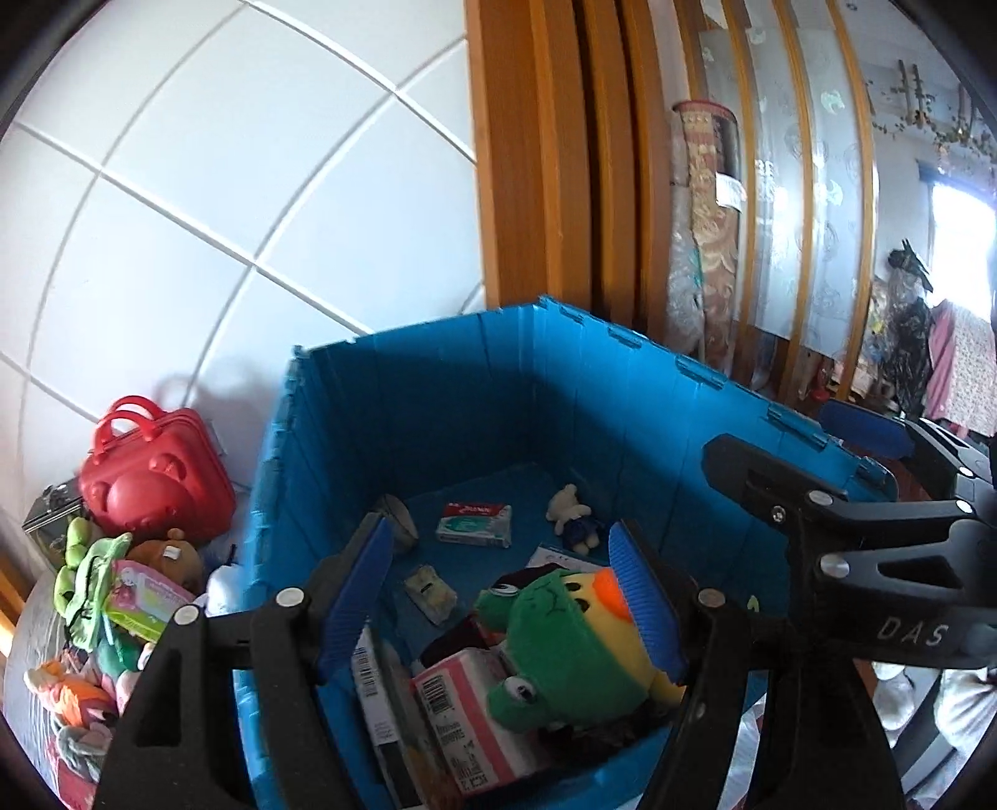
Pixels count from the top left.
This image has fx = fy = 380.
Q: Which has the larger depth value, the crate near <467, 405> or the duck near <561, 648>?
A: The crate.
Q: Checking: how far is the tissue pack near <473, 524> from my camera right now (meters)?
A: ~0.557 meters.
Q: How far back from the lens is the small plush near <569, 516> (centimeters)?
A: ~53.6 centimeters.
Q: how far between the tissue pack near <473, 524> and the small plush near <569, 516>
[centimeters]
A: ~14.2 centimeters.
